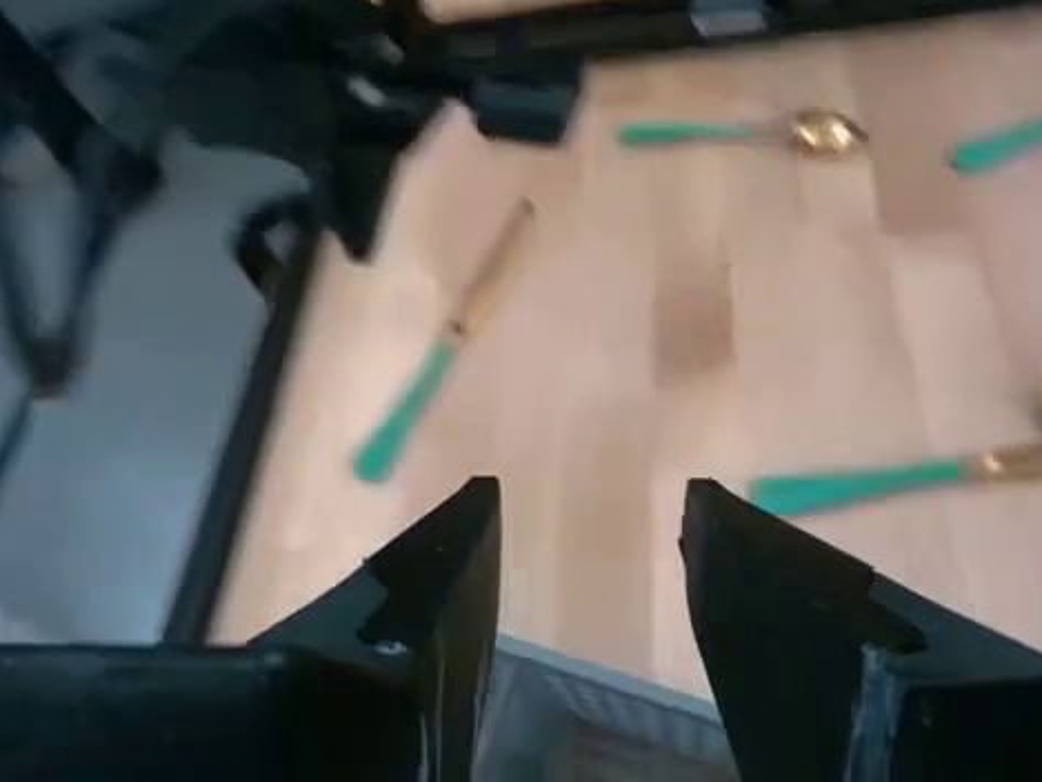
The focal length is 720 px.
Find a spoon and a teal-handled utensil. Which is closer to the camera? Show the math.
Spoon: at (818, 129), depth ~ 49.2 cm
Teal-handled utensil: at (378, 452), depth ~ 44.3 cm
Compare the depths: 44.3 < 49.2
Closer: teal-handled utensil
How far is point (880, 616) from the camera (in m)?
0.063
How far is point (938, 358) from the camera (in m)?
0.391
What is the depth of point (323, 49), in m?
0.212
